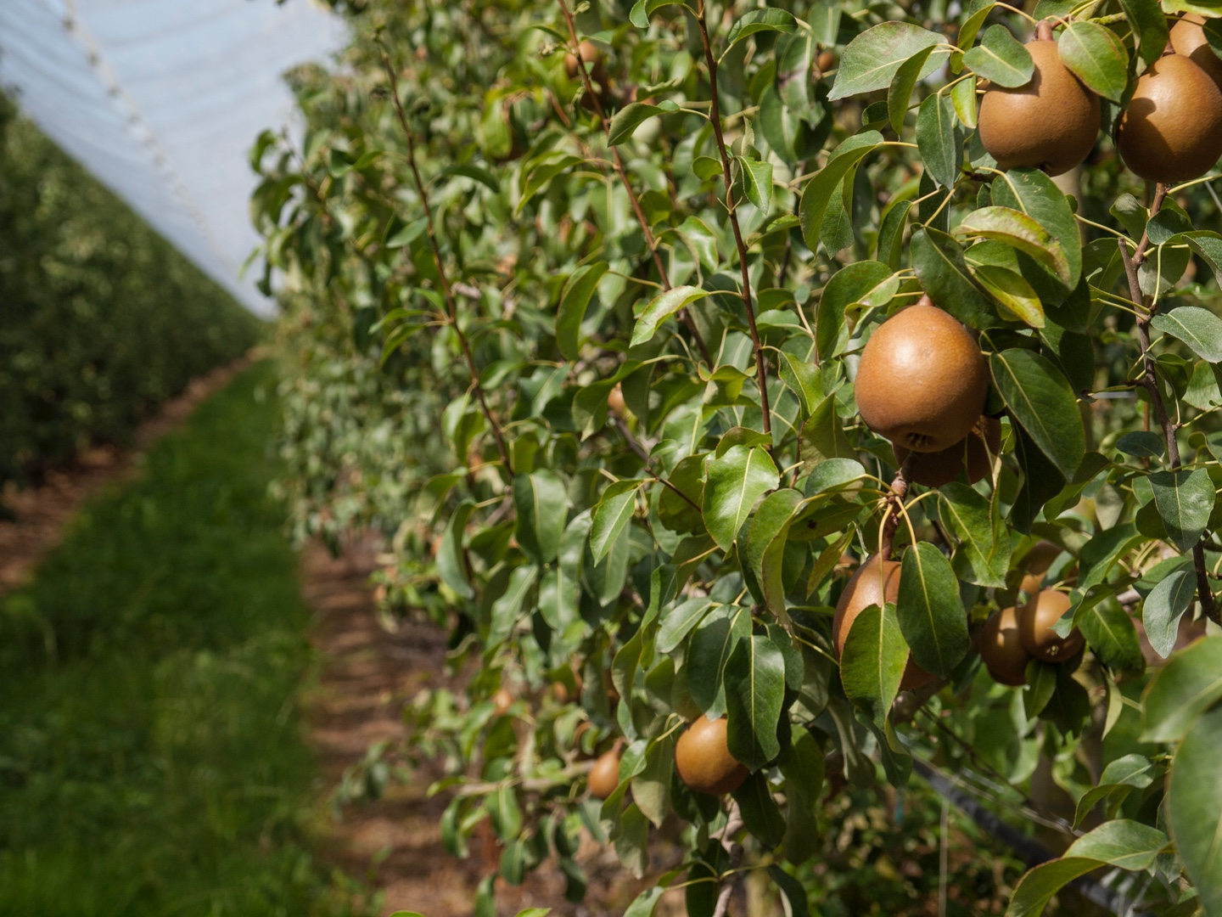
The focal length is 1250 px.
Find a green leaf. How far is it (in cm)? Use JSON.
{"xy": [754, 700], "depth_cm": 75.1}
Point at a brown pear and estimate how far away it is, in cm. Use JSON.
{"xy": [922, 380], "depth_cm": 64.1}
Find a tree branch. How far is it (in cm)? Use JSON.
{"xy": [441, 264], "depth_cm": 114.8}
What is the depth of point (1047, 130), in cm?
65.8
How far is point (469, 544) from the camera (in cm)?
107.2
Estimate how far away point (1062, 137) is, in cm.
65.7
